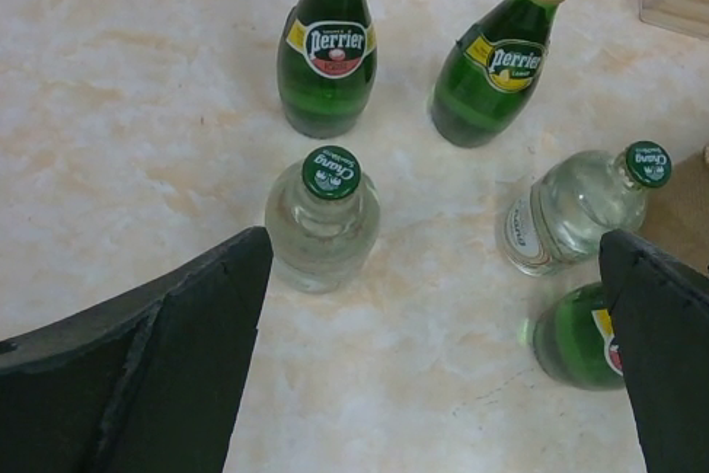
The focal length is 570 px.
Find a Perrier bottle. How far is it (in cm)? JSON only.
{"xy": [326, 60], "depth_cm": 34.3}
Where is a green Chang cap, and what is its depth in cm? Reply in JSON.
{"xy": [329, 169], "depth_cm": 25.8}
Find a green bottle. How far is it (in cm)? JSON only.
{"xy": [575, 345], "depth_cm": 34.2}
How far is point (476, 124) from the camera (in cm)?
42.0
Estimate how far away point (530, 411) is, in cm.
40.4
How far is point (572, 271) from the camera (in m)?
0.451
